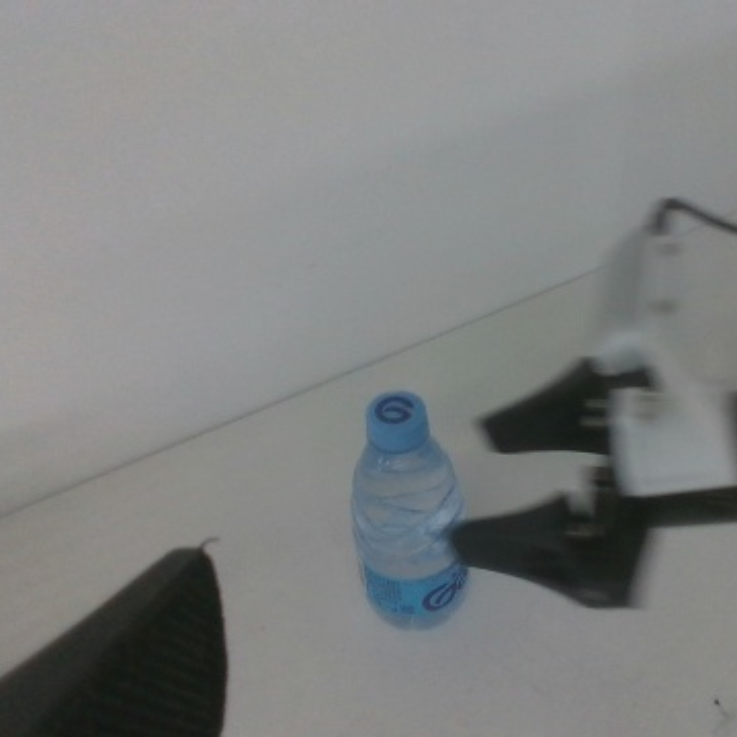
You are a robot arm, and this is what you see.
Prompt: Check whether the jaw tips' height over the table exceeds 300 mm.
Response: yes

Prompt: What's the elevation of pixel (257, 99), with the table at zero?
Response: 239 mm

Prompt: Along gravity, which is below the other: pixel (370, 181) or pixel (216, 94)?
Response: pixel (370, 181)

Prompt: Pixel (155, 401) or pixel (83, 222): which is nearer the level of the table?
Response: pixel (155, 401)

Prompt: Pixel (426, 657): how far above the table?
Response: 0 mm

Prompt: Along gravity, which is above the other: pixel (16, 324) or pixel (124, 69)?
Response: pixel (124, 69)

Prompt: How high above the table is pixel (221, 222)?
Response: 166 mm

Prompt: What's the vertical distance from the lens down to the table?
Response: 500 mm

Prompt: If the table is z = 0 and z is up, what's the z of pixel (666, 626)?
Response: 0 mm

